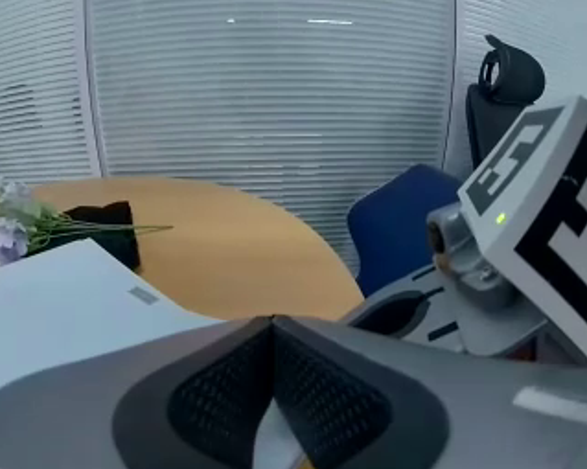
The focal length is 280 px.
Tell me the distance from the camera to pixel <72, 24>. Measure in centimetres. Just the number.
48.8

Where along the depth axis is pixel <479, 339>, counting from the camera? Measure in centimetres. Just the number.
9.0

Distance, pixel <330, 289> to pixel <479, 339>? Measure in centimetres. Just the number.
25.7

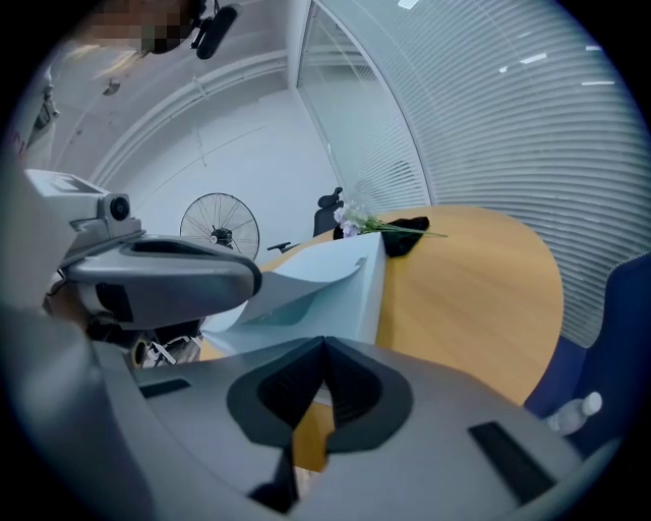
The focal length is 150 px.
Tell me the distance from the camera to pixel <295, 137>. Measure in centimetres. Just the number.
150.0

Where along the depth axis is pixel <324, 150>, counting from the camera? Measure in centimetres. Just the number.
156.1

Distance, pixel <295, 137> to pixel <280, 192>? Measure in centimetres. Just the number.
69.9

